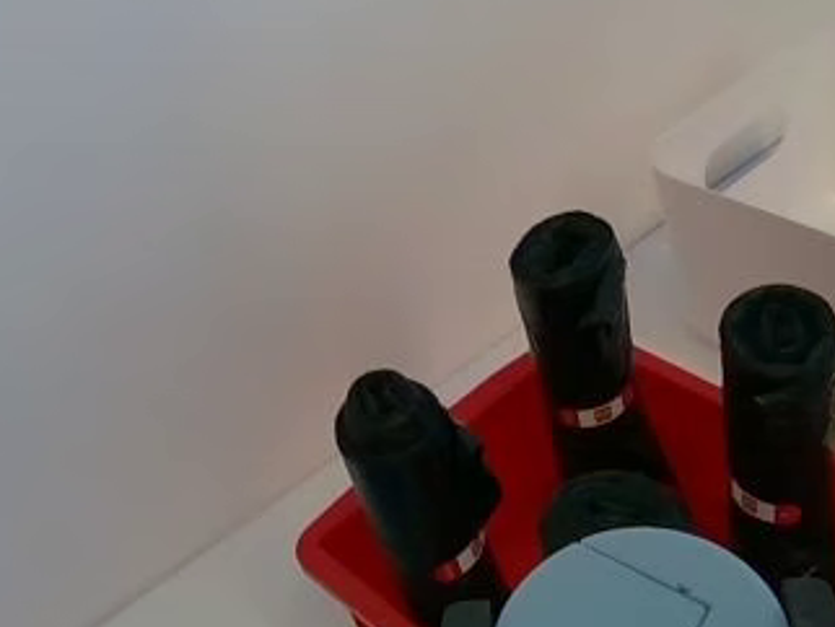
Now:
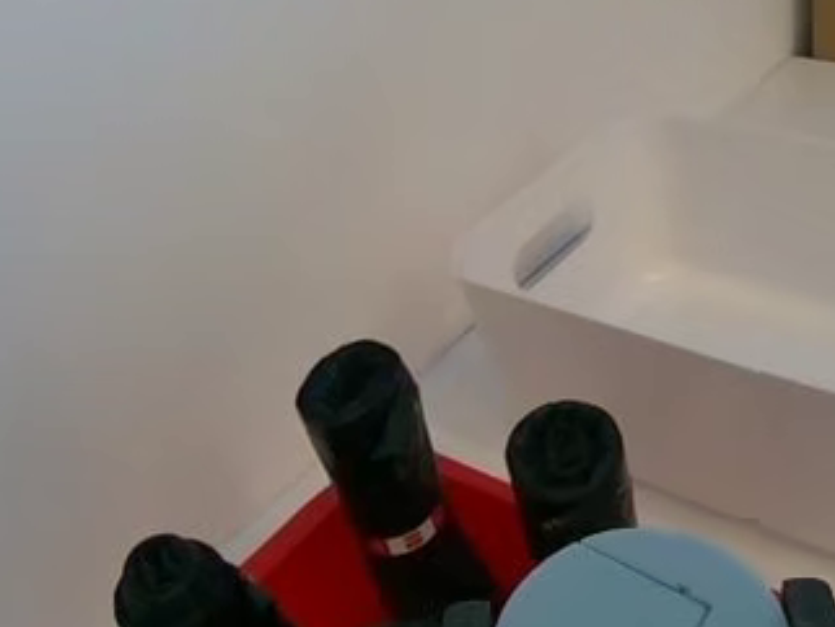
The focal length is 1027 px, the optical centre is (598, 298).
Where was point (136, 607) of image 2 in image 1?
[358, 431]
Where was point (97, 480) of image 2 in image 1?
[299, 332]
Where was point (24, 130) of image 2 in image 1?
out of view
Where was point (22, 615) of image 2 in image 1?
[223, 449]
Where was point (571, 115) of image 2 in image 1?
[769, 28]
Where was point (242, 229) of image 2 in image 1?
[451, 105]
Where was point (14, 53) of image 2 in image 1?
out of view
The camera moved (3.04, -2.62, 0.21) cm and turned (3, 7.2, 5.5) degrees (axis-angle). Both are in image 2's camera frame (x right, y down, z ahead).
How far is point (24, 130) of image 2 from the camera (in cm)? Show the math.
Match in image 1: out of view, so can't triangulate
Depth ≈ 41.3 cm
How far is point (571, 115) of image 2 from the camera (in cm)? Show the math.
Match in image 1: (769, 28)
Lens distortion: small
Without the rotation = (769, 28) rotated by (-3, -7.2, -5.5) degrees = (614, 79)
Shift in x = 614 − 571 = 43 px
Pixels from centre = 614 − 598 = 16 px
Depth = (focal length × move right − pixels from centre × move ahead) ÷ shift = (1027 × 3.04 − 16 × 0.21) ÷ 43 = (3122.08 − 3.36) ÷ 43 = 3118.72 ÷ 43 = 72.5 cm
